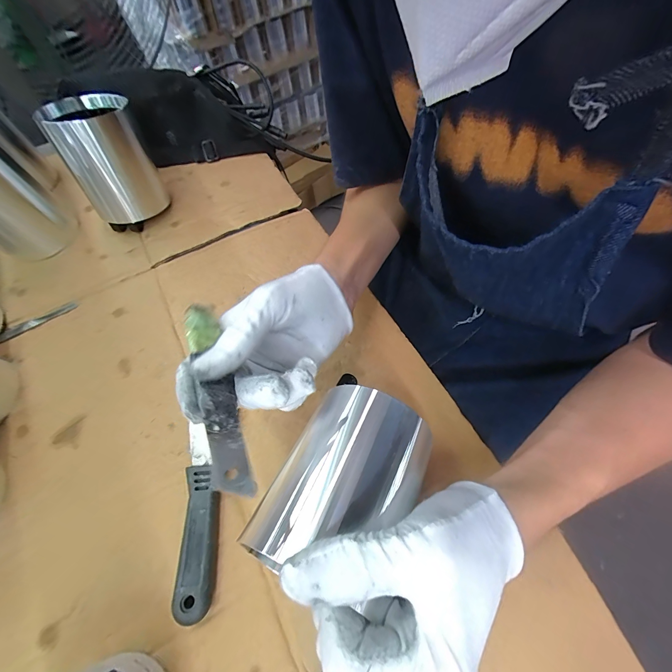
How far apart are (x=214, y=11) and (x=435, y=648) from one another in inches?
64.57

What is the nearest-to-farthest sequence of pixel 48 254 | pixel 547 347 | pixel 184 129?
1. pixel 547 347
2. pixel 48 254
3. pixel 184 129

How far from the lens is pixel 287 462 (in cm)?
20.2

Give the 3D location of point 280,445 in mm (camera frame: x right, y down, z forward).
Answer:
(-48, 95, 271)

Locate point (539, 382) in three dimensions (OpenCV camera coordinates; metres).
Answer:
(0.230, 0.053, 0.355)

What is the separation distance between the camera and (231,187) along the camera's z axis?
0.443 m

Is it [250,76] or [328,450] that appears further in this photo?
[250,76]

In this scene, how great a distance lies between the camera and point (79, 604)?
23.0cm

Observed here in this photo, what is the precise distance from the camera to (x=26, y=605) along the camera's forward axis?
0.230 meters

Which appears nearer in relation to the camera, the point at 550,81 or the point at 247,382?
the point at 247,382

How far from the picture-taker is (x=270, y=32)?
119.7 cm

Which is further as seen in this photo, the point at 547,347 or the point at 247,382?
the point at 547,347

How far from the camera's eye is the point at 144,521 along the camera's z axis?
25.3 centimetres

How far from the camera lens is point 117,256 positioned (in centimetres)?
39.4

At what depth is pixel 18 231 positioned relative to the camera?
515 mm

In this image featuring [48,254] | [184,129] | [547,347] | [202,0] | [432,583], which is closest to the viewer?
[432,583]

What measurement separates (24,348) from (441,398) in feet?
1.430

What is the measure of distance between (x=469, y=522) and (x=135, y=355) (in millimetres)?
328

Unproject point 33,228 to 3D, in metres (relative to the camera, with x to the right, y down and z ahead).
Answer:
(-0.527, -0.187, 0.547)

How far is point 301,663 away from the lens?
0.680 ft

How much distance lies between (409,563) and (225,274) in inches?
12.98

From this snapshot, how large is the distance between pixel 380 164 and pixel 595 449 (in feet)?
1.031

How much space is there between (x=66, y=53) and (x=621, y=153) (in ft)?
3.644
